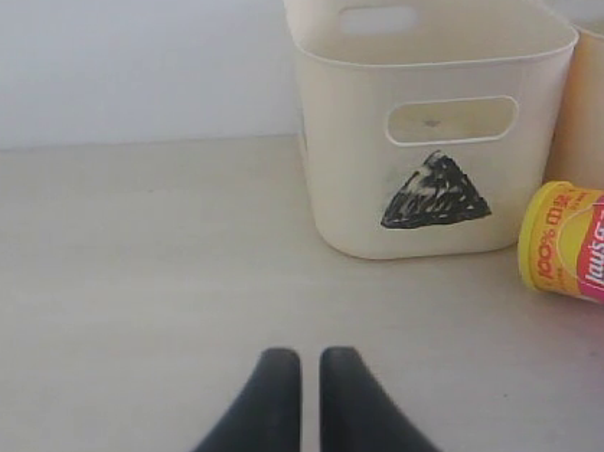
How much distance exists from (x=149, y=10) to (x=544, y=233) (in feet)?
1.333

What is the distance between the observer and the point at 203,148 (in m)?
0.674

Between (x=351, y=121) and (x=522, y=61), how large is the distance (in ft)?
0.339

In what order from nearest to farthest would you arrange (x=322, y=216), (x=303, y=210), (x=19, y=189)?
(x=322, y=216), (x=303, y=210), (x=19, y=189)

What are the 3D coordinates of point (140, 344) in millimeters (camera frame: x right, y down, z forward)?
(-96, 71, 425)

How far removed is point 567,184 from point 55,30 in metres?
0.456

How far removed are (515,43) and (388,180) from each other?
0.178m

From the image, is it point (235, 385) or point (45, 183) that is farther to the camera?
point (45, 183)

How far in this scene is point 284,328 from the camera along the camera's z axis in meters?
0.432

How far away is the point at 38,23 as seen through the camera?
626mm

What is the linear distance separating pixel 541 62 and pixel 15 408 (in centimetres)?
34.9

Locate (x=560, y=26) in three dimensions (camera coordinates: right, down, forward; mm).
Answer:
(167, -129, 461)

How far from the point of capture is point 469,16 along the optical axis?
0.611 meters

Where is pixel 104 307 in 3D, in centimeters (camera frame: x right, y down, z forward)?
(-12.7, 5.2, 45.9)

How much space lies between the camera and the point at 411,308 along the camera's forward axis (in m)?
0.446

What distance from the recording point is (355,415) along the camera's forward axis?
0.091 meters

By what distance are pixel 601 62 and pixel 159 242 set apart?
0.323 metres

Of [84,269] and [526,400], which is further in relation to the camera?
[84,269]

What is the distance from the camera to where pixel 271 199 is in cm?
58.1

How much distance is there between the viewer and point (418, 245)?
48.4 centimetres

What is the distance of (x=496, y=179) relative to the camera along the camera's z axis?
17.92 inches

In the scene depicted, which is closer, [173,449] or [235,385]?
[173,449]

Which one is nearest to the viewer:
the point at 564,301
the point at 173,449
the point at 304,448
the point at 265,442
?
the point at 265,442
